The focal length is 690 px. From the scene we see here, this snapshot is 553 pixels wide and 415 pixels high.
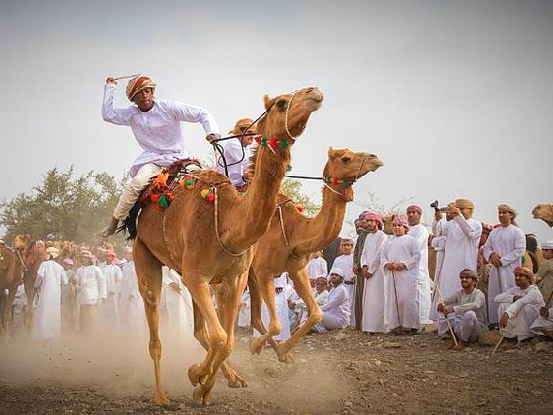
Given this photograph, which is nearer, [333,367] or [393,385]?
[393,385]

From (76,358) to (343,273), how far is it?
239 inches

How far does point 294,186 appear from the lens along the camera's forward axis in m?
35.3

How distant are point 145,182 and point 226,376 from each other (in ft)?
7.81

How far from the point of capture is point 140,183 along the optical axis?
776 centimetres

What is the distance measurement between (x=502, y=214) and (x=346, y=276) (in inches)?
165

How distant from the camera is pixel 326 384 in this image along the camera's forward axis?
784 cm

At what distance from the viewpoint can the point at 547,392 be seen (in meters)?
7.10

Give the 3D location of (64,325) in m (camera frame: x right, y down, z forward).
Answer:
(-6.00, 3.33, 19.47)

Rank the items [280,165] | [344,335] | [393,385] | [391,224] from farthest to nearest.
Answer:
[391,224]
[344,335]
[393,385]
[280,165]

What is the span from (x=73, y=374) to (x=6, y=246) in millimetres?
9487

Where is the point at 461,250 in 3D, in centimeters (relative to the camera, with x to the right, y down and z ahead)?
(357, 83, 1321)

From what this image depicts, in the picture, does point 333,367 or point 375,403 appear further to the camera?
point 333,367

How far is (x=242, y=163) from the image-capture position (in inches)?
374

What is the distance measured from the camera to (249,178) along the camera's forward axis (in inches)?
332

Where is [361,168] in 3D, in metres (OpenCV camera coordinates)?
(1.03, -0.47, 8.29)

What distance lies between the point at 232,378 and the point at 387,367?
2352 millimetres

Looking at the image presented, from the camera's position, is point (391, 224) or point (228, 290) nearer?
point (228, 290)

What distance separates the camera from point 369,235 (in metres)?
14.7

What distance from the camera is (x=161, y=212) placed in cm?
751

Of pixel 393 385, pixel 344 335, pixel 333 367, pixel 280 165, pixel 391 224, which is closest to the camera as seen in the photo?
pixel 280 165

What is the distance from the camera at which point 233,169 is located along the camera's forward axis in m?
9.34

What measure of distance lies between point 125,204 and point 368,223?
714 cm
